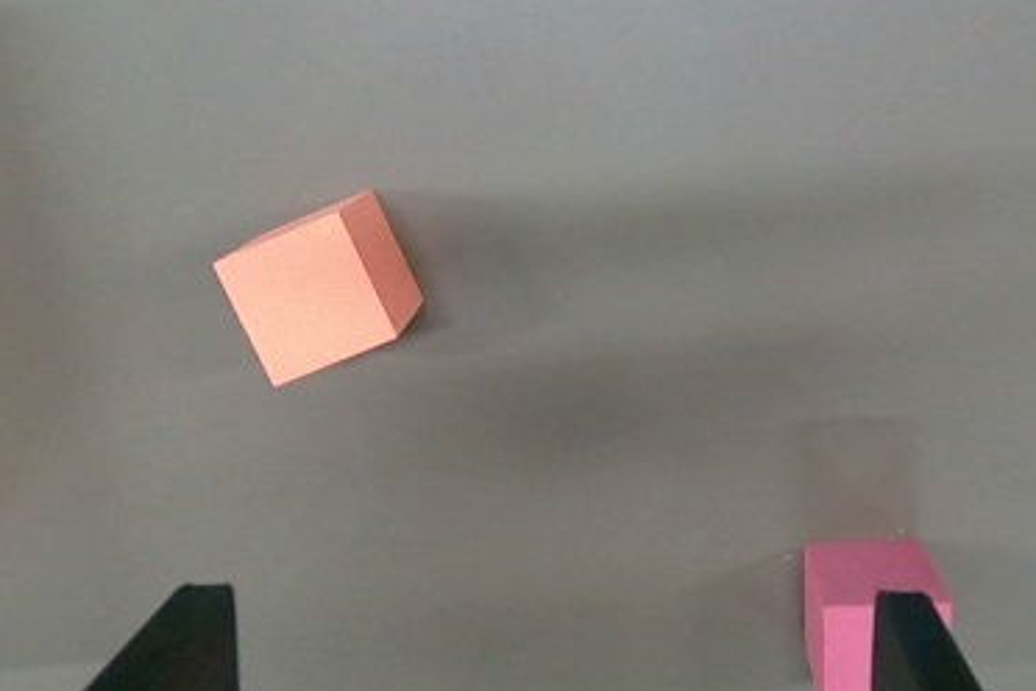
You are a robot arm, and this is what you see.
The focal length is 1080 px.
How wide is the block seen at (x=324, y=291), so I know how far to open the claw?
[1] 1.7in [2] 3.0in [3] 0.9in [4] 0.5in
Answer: 2
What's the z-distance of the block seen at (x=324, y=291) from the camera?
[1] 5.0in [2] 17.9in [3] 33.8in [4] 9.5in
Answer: 2
